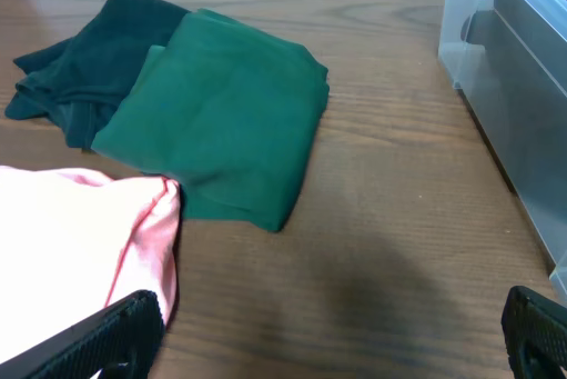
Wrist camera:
In the photo, the pink cloth seen at <70, 229> appears, relative to the dark green cloth seen at <213, 123>, more to the left.
Looking at the image, the dark green cloth seen at <213, 123> is positioned relative to the pink cloth seen at <70, 229> in this vertical direction: up.
